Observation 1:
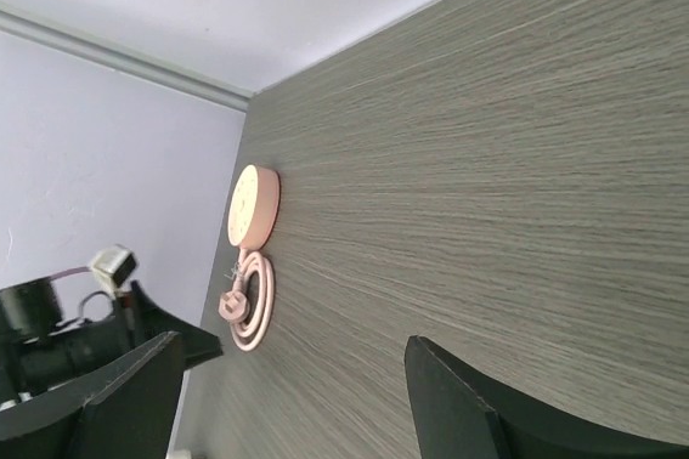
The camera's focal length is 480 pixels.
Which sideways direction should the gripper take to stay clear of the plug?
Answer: Right.
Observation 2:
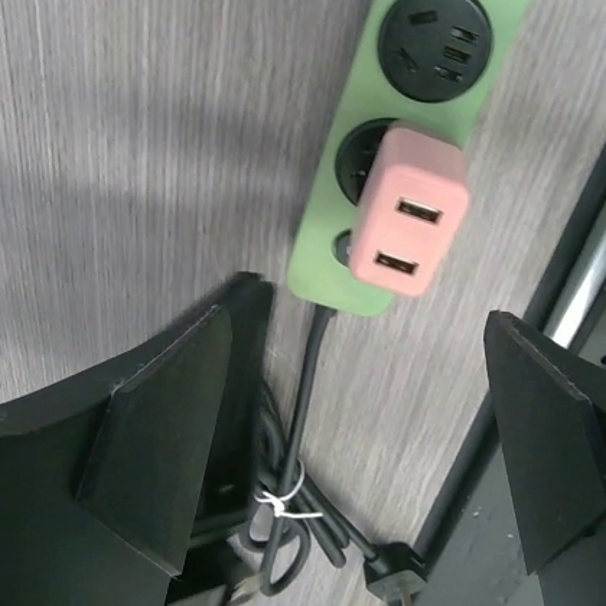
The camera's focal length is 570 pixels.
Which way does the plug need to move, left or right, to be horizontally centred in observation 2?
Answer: Left.
